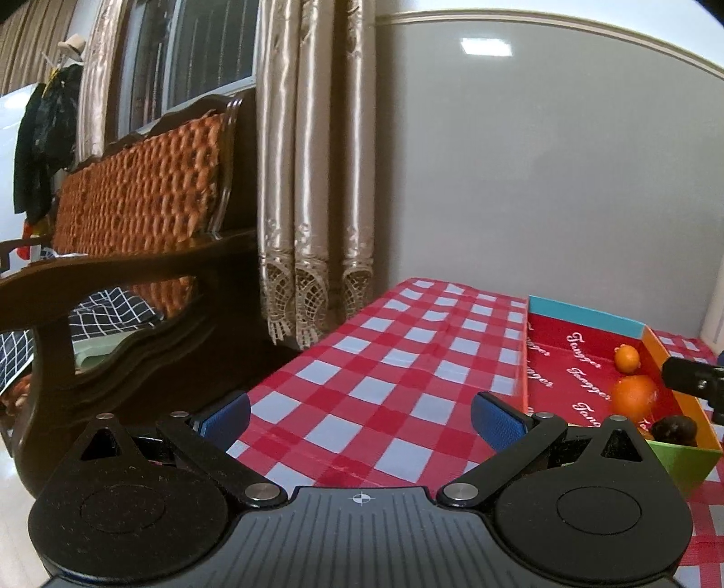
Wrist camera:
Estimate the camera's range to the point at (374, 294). Roughly 71.8 cm from the viewpoint.
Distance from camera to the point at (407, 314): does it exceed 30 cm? Yes
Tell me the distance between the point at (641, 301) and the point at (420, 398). Approximately 50.5 cm.
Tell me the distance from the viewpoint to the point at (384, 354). That's 34.6 cm.
